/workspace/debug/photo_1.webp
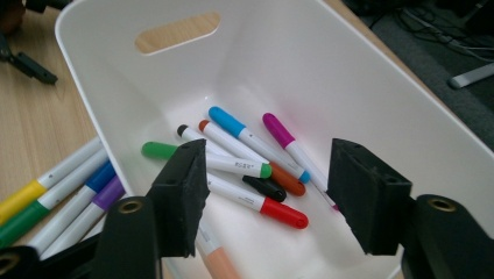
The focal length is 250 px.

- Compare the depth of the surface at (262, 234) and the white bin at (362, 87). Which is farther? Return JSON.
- {"result": "surface at (262, 234)"}
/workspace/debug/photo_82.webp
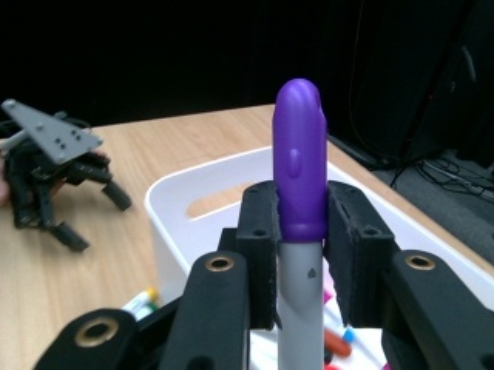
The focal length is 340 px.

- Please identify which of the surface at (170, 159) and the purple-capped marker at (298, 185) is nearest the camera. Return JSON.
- {"result": "purple-capped marker at (298, 185)"}
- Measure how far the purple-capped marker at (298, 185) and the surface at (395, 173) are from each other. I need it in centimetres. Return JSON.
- {"result_cm": 188.8}
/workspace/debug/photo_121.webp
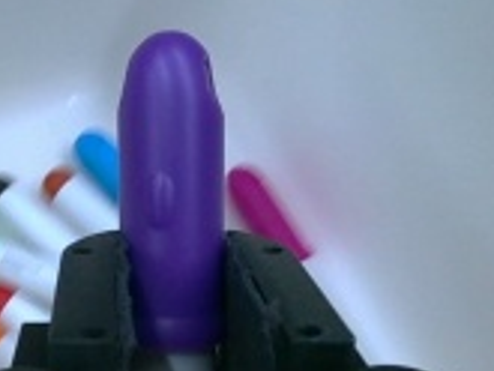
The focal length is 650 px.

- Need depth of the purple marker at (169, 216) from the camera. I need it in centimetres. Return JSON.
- {"result_cm": 9.9}
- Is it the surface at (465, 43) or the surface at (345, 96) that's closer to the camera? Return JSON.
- {"result": "surface at (465, 43)"}
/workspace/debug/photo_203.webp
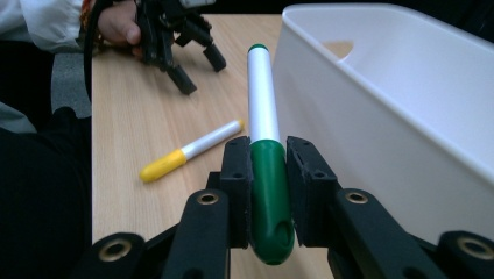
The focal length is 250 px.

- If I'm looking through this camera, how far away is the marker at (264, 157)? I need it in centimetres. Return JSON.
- {"result_cm": 10.5}
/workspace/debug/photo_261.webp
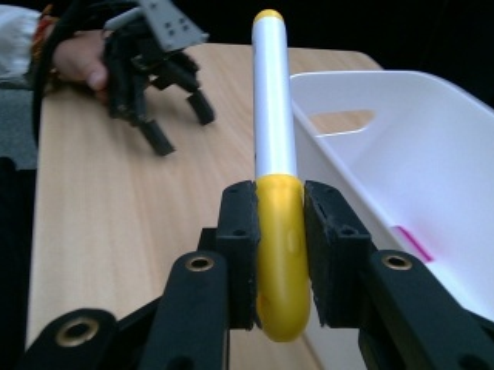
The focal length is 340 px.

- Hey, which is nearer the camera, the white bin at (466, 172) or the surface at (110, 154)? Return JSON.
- {"result": "white bin at (466, 172)"}
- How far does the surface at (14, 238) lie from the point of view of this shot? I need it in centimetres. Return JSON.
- {"result_cm": 32.7}
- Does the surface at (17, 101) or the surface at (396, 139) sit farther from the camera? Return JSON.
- {"result": "surface at (17, 101)"}
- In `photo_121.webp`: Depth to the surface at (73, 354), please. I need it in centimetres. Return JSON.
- {"result_cm": 6.9}
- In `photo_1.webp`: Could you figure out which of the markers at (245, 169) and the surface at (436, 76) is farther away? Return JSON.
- {"result": "surface at (436, 76)"}
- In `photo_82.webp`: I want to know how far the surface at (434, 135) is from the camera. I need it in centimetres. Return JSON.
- {"result_cm": 178.3}
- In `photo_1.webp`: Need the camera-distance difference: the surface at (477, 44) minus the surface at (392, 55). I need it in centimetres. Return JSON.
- {"result_cm": 115.9}
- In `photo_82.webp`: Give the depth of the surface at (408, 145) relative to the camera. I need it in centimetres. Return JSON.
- {"result_cm": 173.0}
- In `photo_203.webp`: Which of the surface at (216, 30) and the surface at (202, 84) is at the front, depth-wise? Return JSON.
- {"result": "surface at (202, 84)"}
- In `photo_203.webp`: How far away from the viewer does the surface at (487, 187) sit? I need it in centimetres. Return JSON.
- {"result_cm": 11.0}
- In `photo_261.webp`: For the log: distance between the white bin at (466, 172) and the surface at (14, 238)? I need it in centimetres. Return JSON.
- {"result_cm": 42.5}
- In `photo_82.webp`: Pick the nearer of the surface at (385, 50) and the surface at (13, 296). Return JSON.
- {"result": "surface at (13, 296)"}
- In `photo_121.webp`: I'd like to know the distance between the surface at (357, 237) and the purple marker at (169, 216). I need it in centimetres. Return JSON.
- {"result_cm": 16.5}
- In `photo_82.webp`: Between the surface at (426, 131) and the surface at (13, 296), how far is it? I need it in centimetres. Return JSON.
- {"result_cm": 184.4}
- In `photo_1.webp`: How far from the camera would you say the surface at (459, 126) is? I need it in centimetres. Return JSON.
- {"result_cm": 15.4}
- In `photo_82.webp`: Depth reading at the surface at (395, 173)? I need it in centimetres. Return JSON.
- {"result_cm": 180.3}
